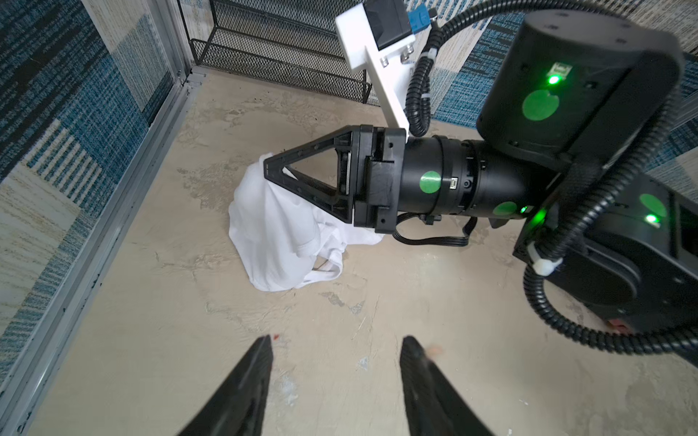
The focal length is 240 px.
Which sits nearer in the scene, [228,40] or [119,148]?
[119,148]

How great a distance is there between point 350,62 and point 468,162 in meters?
0.10

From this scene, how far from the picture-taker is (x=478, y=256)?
18.66 inches

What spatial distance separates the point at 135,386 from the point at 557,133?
46.0 centimetres

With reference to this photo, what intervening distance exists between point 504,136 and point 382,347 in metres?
0.32

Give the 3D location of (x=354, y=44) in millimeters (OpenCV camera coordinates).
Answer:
(12, -104, 164)

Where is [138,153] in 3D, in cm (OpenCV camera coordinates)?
(-38.5, -10.4, 47.6)

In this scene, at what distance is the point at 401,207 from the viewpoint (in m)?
0.18

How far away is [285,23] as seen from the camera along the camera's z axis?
0.49 m

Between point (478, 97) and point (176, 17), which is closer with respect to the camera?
point (176, 17)

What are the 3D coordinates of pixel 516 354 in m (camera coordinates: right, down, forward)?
(0.295, 0.221, 0.401)

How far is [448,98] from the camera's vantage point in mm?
626

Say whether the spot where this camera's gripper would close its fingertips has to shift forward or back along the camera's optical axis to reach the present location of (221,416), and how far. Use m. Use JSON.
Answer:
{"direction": "back", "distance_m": 0.035}

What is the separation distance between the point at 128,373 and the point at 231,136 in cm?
37.8

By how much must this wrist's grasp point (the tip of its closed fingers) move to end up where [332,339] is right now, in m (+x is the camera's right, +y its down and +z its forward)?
(-0.005, 0.125, 0.264)

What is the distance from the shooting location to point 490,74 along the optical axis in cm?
57.3

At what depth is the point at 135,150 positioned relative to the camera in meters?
0.48

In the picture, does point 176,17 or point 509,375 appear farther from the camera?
point 176,17

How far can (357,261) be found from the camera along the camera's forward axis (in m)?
0.42

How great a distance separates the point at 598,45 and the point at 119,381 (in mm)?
491

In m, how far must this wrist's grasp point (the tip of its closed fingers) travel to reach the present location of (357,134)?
0.12

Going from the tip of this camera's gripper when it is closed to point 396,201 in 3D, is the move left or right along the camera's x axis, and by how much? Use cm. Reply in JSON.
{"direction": "right", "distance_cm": 4.0}

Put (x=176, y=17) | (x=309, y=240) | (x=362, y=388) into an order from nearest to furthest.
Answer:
1. (x=309, y=240)
2. (x=362, y=388)
3. (x=176, y=17)

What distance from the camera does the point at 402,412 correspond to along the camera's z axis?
334mm

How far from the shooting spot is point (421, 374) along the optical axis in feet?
0.24

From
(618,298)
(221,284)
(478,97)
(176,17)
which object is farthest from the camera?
(478,97)

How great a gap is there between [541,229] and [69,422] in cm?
48.3
